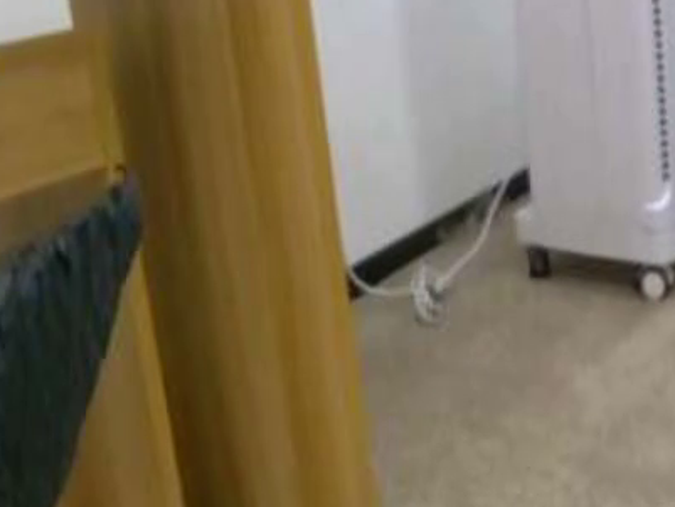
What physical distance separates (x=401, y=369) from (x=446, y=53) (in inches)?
24.98

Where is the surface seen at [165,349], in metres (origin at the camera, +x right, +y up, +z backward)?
(-0.182, -0.076, -0.898)

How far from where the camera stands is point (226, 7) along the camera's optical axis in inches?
26.79

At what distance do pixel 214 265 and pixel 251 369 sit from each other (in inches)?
3.24

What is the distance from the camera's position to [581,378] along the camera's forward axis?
1115mm

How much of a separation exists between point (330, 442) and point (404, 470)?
31.7 cm

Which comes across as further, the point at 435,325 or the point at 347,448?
the point at 435,325

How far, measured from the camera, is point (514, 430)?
3.430ft

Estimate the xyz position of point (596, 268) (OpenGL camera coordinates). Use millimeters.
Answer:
(464, -19, -1422)

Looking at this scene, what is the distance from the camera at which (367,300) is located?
5.006 ft

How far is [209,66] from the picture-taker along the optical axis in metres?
0.719

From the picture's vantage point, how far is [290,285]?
712mm

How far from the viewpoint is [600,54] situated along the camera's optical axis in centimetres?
122.7

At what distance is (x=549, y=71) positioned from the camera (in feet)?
4.293

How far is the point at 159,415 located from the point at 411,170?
3.154 feet

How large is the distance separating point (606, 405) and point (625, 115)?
37.0 cm

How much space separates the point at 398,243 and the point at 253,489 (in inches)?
33.19

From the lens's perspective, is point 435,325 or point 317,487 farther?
point 435,325

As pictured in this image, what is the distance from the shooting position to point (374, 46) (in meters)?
1.552

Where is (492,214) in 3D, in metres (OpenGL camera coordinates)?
(0.344, 0.066, -1.779)
